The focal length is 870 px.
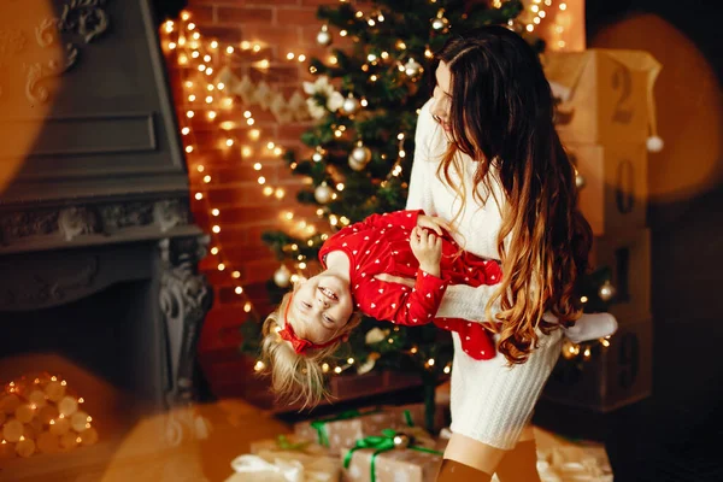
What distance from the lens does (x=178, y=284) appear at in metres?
2.96

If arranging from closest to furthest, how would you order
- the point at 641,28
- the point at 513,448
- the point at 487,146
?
the point at 487,146, the point at 513,448, the point at 641,28

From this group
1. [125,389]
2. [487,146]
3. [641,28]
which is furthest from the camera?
[641,28]

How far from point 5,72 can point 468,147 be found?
1705mm

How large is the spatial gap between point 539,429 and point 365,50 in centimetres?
157

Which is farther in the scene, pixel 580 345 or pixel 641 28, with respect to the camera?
pixel 641 28

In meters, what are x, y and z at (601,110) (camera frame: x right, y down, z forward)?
(1.01, -0.55, 3.62)

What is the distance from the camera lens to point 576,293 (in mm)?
1894

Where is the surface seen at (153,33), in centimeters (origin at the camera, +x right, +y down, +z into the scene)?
(-69, -69, 289)

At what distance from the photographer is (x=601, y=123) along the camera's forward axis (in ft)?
11.9

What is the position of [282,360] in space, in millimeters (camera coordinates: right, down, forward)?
(-175, 265, 1918)

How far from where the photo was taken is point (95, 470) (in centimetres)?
308

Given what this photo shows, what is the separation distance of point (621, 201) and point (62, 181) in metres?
2.31

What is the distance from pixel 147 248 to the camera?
9.87 feet

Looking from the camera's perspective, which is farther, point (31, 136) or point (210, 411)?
point (210, 411)

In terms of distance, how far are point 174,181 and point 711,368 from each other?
275 cm

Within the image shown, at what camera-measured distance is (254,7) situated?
3.52 m

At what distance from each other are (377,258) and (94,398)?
1.96m

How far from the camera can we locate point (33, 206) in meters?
2.73

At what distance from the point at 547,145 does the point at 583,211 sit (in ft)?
6.89

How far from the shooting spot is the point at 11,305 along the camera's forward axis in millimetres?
2805

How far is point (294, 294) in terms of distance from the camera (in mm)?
1871

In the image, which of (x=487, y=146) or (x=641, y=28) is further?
(x=641, y=28)
